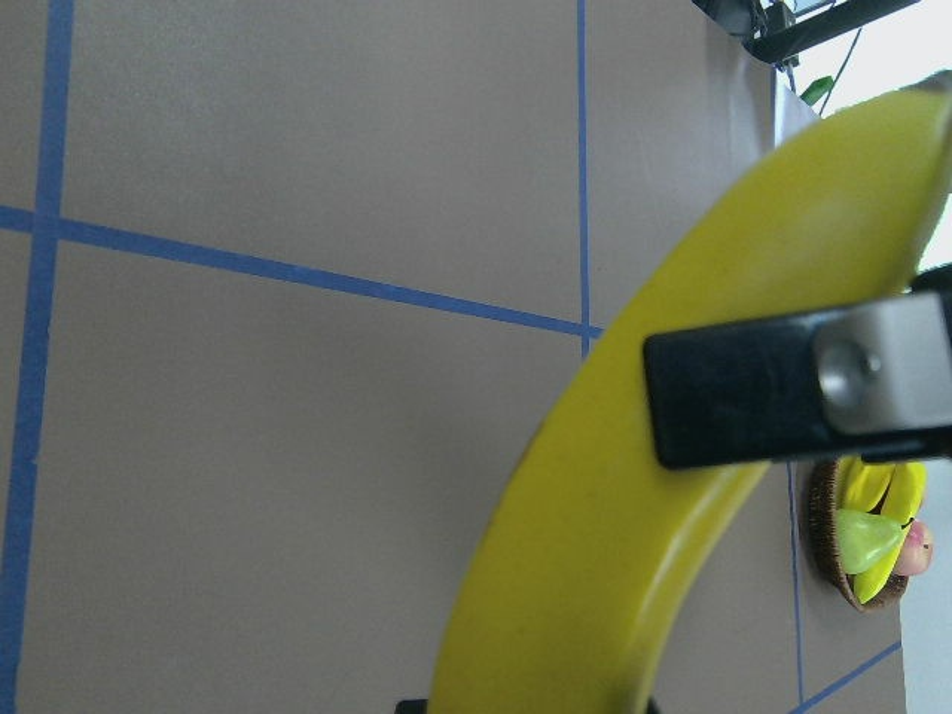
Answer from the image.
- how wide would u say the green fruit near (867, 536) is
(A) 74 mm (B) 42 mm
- (A)
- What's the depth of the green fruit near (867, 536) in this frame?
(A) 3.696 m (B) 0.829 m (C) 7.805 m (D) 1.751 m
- (B)
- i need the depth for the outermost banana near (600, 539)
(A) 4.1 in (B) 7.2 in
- (A)
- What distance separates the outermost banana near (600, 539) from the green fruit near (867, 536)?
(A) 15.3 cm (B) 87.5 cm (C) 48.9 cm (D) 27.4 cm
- (B)
